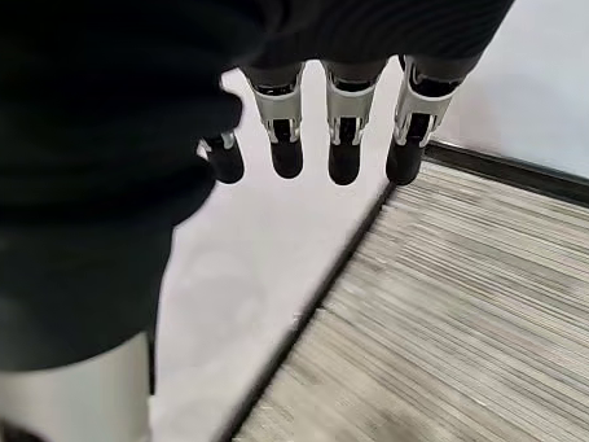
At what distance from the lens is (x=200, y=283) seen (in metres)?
0.52

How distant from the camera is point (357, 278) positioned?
76.9 cm

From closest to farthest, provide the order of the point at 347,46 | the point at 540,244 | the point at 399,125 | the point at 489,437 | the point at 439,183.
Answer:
the point at 347,46, the point at 399,125, the point at 489,437, the point at 540,244, the point at 439,183

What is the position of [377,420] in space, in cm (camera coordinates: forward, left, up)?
(61.2, -12.7, -30.7)

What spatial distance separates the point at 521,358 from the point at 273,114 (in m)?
0.60

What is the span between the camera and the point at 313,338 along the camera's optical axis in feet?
2.41

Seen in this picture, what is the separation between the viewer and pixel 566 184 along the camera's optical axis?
0.64m

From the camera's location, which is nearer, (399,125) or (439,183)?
(399,125)

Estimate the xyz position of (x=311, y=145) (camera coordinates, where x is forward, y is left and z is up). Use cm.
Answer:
(58.4, -2.3, 10.5)

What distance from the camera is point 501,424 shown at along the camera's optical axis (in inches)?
21.33

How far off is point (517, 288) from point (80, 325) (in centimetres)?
70.7

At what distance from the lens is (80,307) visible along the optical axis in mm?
62

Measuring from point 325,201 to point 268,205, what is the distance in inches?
4.65

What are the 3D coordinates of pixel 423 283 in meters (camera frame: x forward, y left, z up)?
(0.716, -0.230, -0.112)

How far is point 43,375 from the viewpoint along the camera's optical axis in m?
0.06

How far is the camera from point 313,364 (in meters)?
0.71

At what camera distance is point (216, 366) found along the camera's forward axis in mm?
584

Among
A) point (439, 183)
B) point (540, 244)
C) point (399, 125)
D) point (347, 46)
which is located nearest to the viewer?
point (347, 46)

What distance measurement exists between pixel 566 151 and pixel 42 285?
68.7cm

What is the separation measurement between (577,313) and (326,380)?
0.40m

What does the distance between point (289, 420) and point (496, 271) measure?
1.404ft

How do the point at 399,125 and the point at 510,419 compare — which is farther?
the point at 510,419
